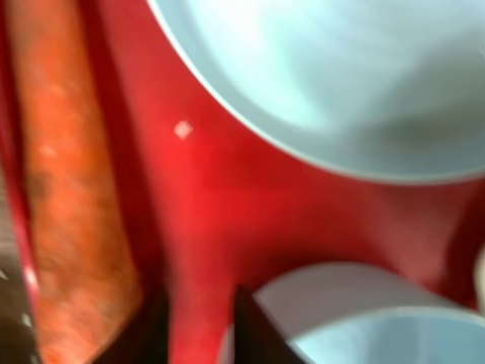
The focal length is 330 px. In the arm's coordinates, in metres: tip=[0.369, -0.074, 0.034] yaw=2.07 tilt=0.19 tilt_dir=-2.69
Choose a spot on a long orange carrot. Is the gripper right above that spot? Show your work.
Long orange carrot: at (89, 288)
Where the gripper would land: (200, 238)
Offset right in the picture ~ -0.034 m
Offset up in the picture ~ -0.002 m
Picture right, in the arm's axes = (cos(yaw), sin(yaw)) = (cos(2.07), sin(2.07)) = (-0.479, 0.878)
Picture up, in the arm's axes = (-sin(yaw), cos(yaw)) = (-0.878, -0.479)
Move = offset right * picture right + offset up * picture up = -0.034 * (-0.479, 0.878) + (-0.002) * (-0.878, -0.479) = (0.018, -0.029) m
New position = tip + move = (0.369, -0.074) + (0.018, -0.029) = (0.387, -0.103) m
Length of the move = sqrt(0.018**2 + (-0.029)**2) = 0.034 m
Lined up (within 0.02 m)? 0.034 >= 0.02, so no
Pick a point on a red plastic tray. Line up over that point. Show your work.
Red plastic tray: at (245, 215)
Where the gripper would land: (200, 238)
Offset right in the picture ~ 0.018 m
Offset up in the picture ~ 0.011 m
Picture right, in the arm's axes = (cos(yaw), sin(yaw)) = (cos(2.07), sin(2.07)) = (-0.479, 0.878)
Picture up, in the arm's axes = (-sin(yaw), cos(yaw)) = (-0.878, -0.479)
Move = offset right * picture right + offset up * picture up = 0.018 * (-0.479, 0.878) + 0.011 * (-0.878, -0.479) = (-0.018, 0.011) m
New position = tip + move = (0.369, -0.074) + (-0.018, 0.011) = (0.351, -0.063) m
Length of the move = sqrt((-0.018)**2 + 0.011**2) = 0.021 m
Lined up before the move (within 0.02 m)? 0.021 >= 0.02, so no
